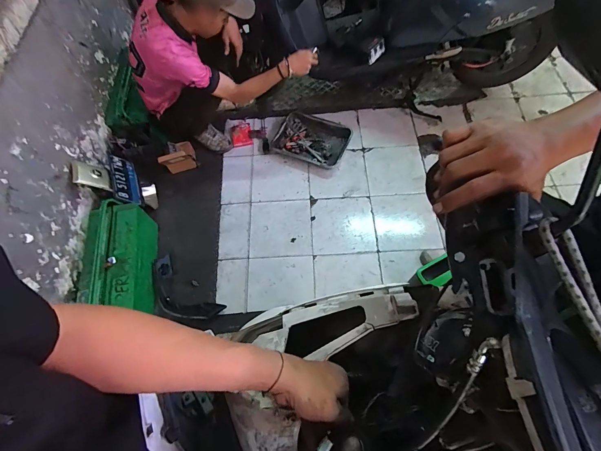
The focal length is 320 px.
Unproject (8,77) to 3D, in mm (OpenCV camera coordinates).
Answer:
(-1016, -515, 1102)

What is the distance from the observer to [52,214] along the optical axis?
1230 millimetres

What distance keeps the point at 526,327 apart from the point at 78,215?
161.0 centimetres

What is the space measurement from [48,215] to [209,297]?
69.1 centimetres

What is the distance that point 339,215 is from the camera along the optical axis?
5.043 feet

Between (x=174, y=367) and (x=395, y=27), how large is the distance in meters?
1.588

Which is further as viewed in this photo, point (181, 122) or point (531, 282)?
point (181, 122)

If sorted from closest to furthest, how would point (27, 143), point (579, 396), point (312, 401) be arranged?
point (579, 396)
point (312, 401)
point (27, 143)

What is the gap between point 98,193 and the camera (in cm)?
153.3

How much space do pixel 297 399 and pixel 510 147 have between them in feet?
1.146

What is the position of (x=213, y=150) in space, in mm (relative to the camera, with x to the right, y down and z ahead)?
(-475, -408, 1718)

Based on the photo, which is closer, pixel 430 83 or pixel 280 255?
pixel 280 255

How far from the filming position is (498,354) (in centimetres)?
29.0

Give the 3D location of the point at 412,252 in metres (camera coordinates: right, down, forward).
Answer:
(0.508, 0.121, 1.430)

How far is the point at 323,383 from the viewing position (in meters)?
0.373

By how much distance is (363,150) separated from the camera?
5.537 feet

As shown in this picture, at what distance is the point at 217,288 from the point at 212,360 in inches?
43.61

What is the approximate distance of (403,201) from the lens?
154.0 centimetres

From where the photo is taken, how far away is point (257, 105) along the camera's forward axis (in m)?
1.831

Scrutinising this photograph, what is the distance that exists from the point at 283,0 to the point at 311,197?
865mm

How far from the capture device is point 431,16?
1.296m

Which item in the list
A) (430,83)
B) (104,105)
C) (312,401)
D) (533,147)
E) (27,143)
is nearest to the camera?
(533,147)
